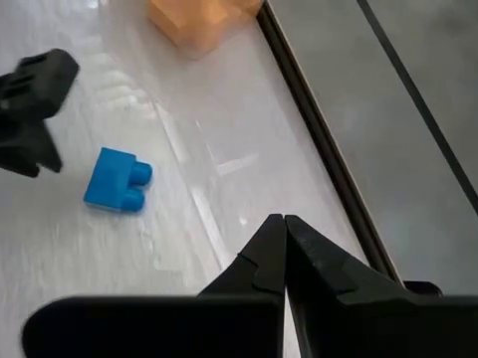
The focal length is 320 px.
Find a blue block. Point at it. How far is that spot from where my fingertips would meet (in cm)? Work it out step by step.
Where the fingertips would meet: at (279, 233), depth ≈ 10.9 cm
Blue block: at (117, 183), depth ≈ 35.3 cm
Ahead = object depth − fingertip depth = 35.3 − 10.9 = 24.4 cm
Right of the fingertips ≈ -15.4 cm
Down from the fingertips ≈ -1.3 cm
Straight-line distance = √(ahead² + right² + down²) = √(24.4² + (-15.4)² + (-1.3)²) = 28.9 cm
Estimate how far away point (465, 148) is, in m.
1.714
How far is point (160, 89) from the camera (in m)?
0.434
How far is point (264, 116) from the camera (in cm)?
46.2
